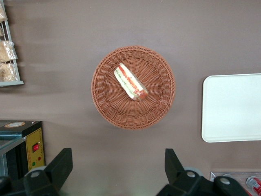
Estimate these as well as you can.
Tell me if the basket located at x=102, y=102 would slide into a 26 inches opening without touching the sides.
Yep.
Planning a pinch grasp on the sandwich located at x=130, y=81: how wide is it? (in inches) Round it. Leave out the unit.
2
What's the end-to-end length of the sandwich located at x=130, y=81? (in inches) Round it. Leave out the unit.
5
Which of these two is further from the camera: the sandwich located at x=130, y=81, the basket located at x=102, y=102?
basket
